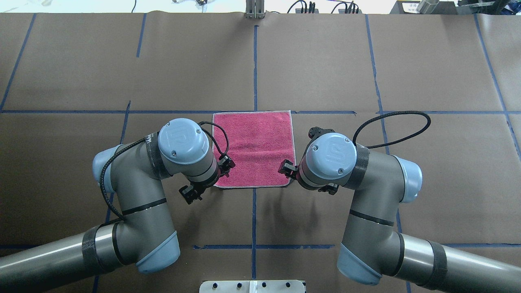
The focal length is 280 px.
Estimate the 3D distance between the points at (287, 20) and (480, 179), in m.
0.80
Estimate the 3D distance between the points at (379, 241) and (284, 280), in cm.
34.1
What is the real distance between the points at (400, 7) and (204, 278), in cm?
117.2
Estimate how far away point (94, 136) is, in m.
0.86
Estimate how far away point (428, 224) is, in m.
0.79
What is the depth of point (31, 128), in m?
0.87
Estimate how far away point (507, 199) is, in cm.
80.9
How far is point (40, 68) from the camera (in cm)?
94.3
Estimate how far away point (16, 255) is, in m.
0.46
